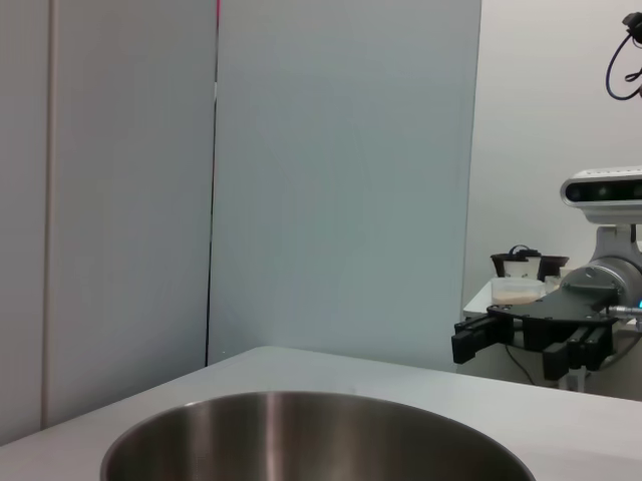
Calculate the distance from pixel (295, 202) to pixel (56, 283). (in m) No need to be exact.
0.39 m
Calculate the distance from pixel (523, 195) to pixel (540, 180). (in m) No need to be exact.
0.09 m
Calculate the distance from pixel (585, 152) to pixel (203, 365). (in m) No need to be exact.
1.95 m
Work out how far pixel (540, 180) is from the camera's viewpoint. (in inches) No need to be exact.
96 in
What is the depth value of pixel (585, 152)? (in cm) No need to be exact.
238 cm
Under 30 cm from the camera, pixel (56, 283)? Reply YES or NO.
NO
